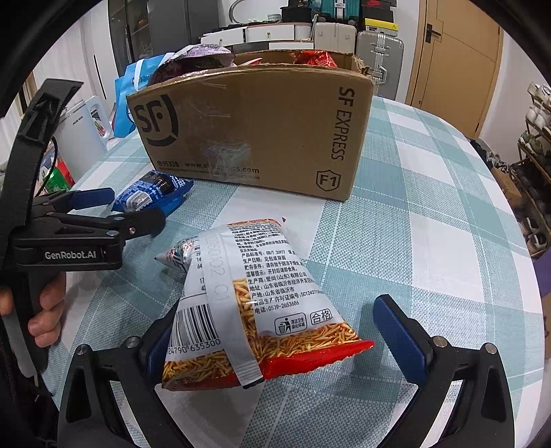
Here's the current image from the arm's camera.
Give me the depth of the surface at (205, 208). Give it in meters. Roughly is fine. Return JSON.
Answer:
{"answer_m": 0.19}
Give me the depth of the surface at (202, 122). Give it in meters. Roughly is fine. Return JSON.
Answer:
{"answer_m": 0.15}
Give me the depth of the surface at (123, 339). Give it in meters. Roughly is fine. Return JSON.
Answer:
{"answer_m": 0.11}
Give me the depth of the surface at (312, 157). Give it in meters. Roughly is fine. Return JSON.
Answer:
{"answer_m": 0.16}
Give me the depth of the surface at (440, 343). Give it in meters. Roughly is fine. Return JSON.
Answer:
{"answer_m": 0.06}
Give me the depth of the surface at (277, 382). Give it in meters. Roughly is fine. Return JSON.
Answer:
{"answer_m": 0.10}
